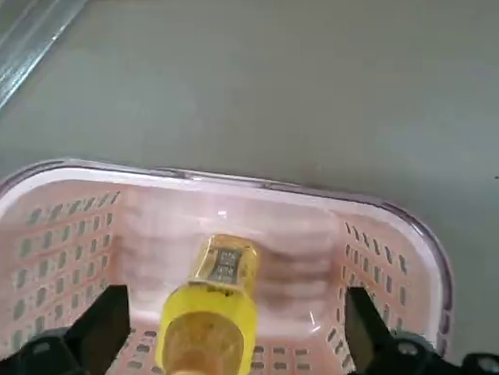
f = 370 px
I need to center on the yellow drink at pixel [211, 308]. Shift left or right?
Horizontally, the yellow drink at pixel [211, 308] is offset from the gripper to the left.
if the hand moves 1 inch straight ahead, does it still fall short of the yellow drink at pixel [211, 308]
Yes
